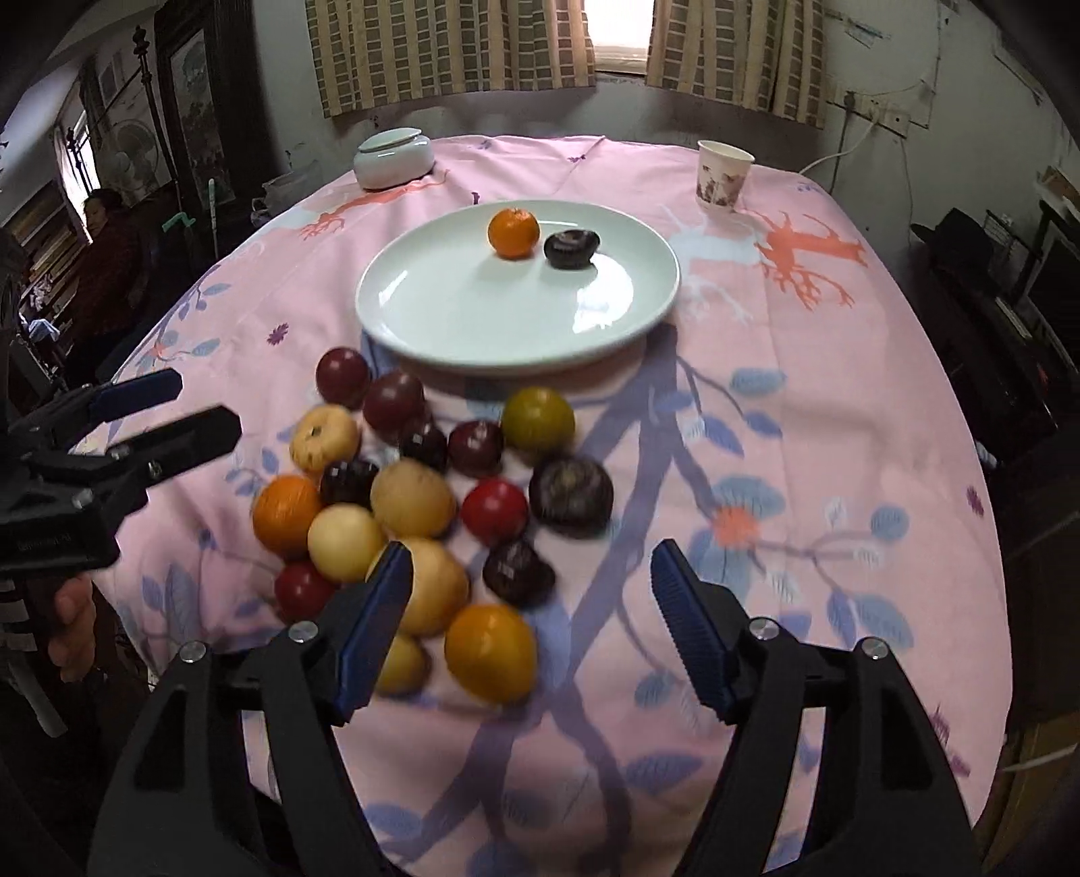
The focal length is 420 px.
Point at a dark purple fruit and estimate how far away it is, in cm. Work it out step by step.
Pixel: (474, 448)
Edge pixels: (448, 449), (503, 449)
Span in pixels = 503 - 448 = 55 px
True span ≈ 2.9 cm
Depth = focal length · true span / span in pixels = 420 · 2.9 / 55 = 22.1 cm
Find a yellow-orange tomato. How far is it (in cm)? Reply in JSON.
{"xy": [489, 647], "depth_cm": 14.2}
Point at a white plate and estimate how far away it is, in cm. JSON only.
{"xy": [437, 297], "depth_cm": 32.4}
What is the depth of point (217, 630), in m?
0.149
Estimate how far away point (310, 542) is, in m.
0.175
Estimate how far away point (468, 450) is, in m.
0.214
